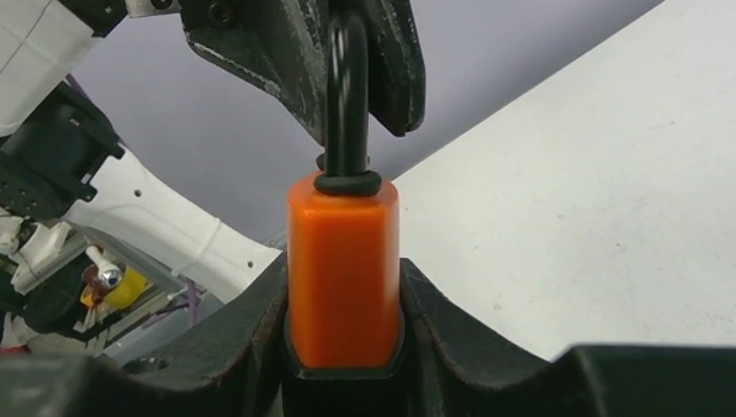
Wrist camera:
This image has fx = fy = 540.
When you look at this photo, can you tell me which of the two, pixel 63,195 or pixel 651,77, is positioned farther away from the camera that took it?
Pixel 651,77
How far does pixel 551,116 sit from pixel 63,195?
0.558 m
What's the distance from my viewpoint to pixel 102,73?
0.652 m
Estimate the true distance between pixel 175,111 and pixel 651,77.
0.593 m
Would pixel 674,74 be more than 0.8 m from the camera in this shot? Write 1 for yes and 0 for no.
0
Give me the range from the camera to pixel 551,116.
0.687 m
